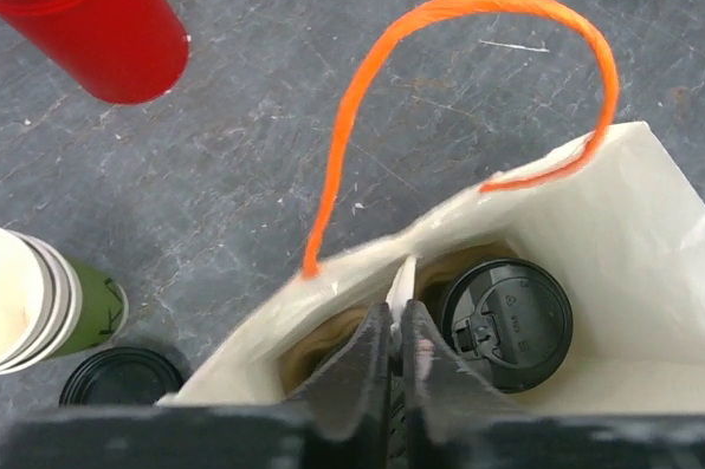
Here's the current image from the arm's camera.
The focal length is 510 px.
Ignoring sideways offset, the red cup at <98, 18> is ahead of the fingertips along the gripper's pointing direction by 0.267 m.
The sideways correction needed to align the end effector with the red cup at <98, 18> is 0.208 m left.
